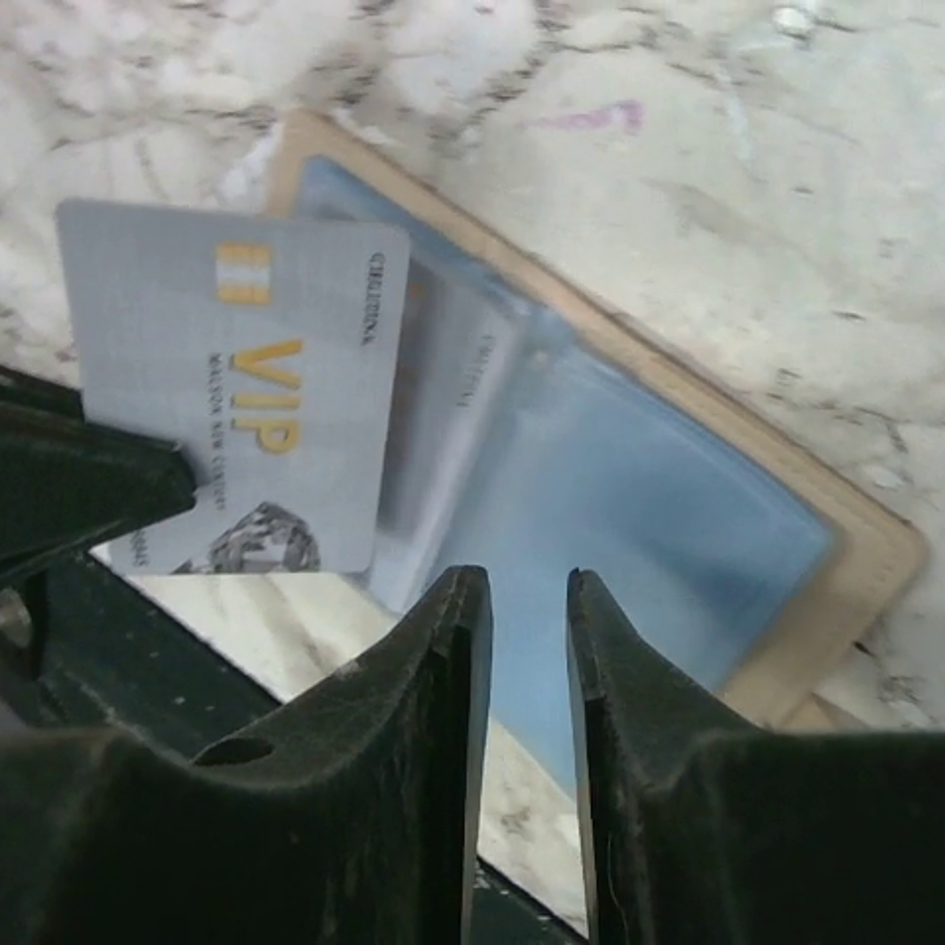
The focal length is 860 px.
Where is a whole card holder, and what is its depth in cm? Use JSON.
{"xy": [577, 461], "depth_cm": 17.6}
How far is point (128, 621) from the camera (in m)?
0.313
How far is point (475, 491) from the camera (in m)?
0.194
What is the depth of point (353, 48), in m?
0.178
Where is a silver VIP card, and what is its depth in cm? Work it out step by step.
Location: (235, 310)
Edge pixels: (83, 384), (387, 408)
Span in the image = √((387 − 83)² + (408 − 384)²) = 305 px
Physical span ≈ 5.2 cm
Distance from the camera = focal length × physical span / span in the image = 860 × 5.2 / 305 = 14.7 cm
